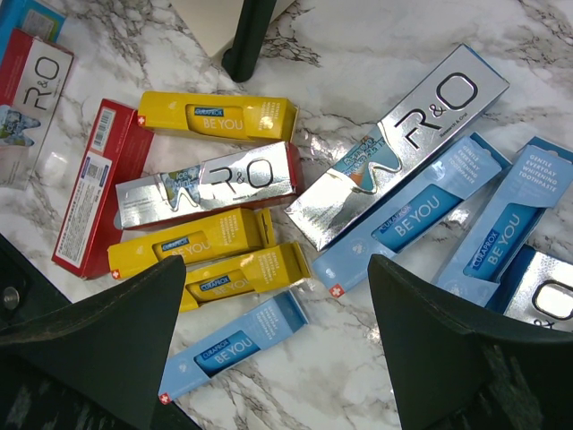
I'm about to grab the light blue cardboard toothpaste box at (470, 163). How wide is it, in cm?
3.9 centimeters wide.

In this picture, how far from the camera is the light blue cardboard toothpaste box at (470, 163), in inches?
It's about 10.2 inches away.

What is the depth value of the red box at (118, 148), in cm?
It's about 35.6 centimeters away.

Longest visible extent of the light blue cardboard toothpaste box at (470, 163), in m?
around 0.166 meters

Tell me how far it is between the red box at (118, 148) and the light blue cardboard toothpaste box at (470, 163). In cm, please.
Around 32.5 centimeters, point to point.

